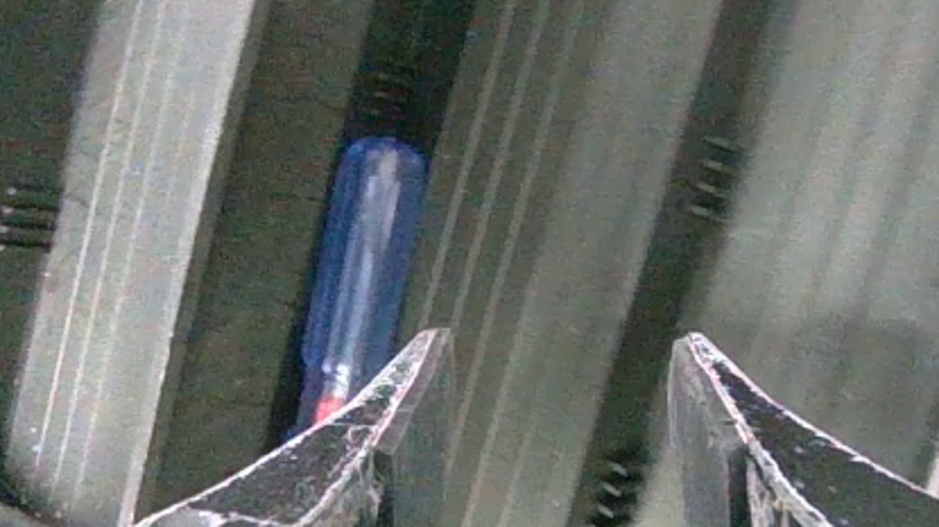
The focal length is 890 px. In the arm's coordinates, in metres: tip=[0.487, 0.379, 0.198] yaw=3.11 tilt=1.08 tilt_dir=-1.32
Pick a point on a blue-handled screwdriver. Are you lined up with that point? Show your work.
Blue-handled screwdriver: at (360, 247)
Spot straight below the gripper: (633, 354)
Offset right in the picture ≈ -0.072 m
Offset up in the picture ≈ 0.027 m
Picture right, in the arm's axes = (cos(yaw), sin(yaw)) = (cos(3.11), sin(3.11)) = (-1.000, 0.032)
Picture up, in the arm's axes = (-sin(yaw), cos(yaw)) = (-0.032, -1.000)
Move = offset right × picture right + offset up × picture up = -0.072 × (-1.000, 0.032) + 0.027 × (-0.032, -1.000) = (0.071, -0.029) m
Goal = tip + move = (0.487, 0.379) + (0.071, -0.029) = (0.558, 0.350) m
Length of the move = √(0.071² + (-0.029)²) = 0.077 m
Lined up (within 0.02 m)? 0.077 ≥ 0.02, so no
